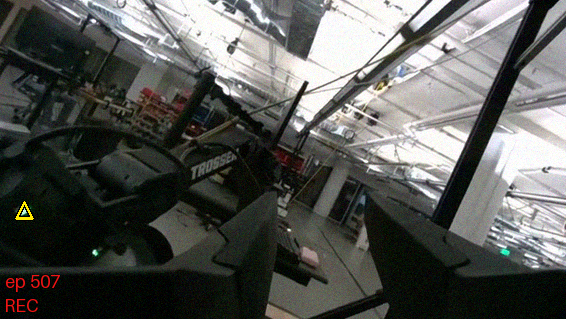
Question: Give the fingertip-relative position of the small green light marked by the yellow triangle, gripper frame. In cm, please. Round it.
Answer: 20 cm to the left / 6 cm down / 9 cm forward

